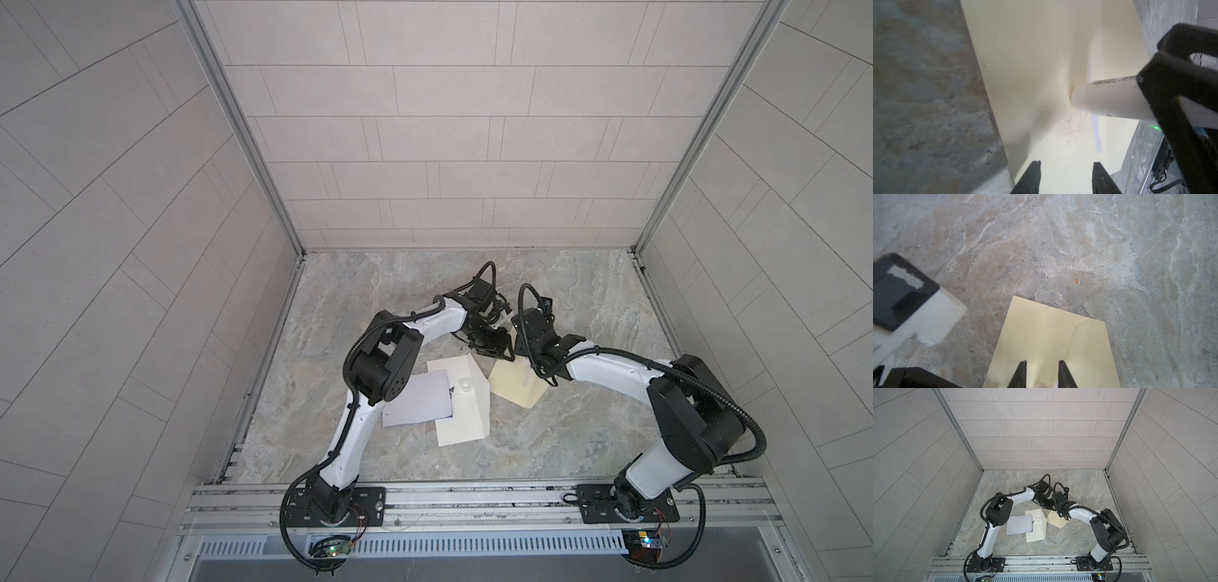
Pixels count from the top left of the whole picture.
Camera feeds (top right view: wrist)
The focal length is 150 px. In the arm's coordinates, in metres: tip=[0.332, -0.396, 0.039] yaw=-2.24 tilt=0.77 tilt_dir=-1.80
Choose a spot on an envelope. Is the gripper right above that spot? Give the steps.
Envelope: at (1037, 40)
Where the gripper would land: (1044, 150)
Gap right in the image: about -0.005 m
Gap up in the image: about 0.076 m
Image right, in the arm's axes = (cos(yaw), sin(yaw)) = (cos(-2.24), sin(-2.24)) = (-0.620, -0.784)
Image up, in the arm's axes = (-sin(yaw), cos(yaw)) = (0.784, -0.620)
Move = gap right * image right + gap up * image up = -0.005 * (-0.620, -0.784) + 0.076 * (0.784, -0.620) = (0.063, -0.043) m
New position = tip + move = (0.332, -0.396) + (0.063, -0.043) = (0.395, -0.439) m
Distance to move = sqrt(0.063^2 + (-0.043)^2) = 0.076 m
Lined up (within 0.02 m)? 0.076 >= 0.02, so no
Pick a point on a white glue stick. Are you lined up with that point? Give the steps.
White glue stick: at (1105, 98)
Where the gripper would land: (1044, 150)
Gap right in the image: about 0.027 m
Gap up in the image: about 0.040 m
Image right, in the arm's axes = (cos(yaw), sin(yaw)) = (cos(-2.24), sin(-2.24)) = (-0.620, -0.784)
Image up, in the arm's axes = (-sin(yaw), cos(yaw)) = (0.784, -0.620)
Move = gap right * image right + gap up * image up = 0.027 * (-0.620, -0.784) + 0.040 * (0.784, -0.620) = (0.015, -0.046) m
New position = tip + move = (0.332, -0.396) + (0.015, -0.046) = (0.347, -0.442) m
Distance to move = sqrt(0.015^2 + (-0.046)^2) = 0.048 m
Lined up (within 0.02 m)? 0.048 >= 0.02, so no
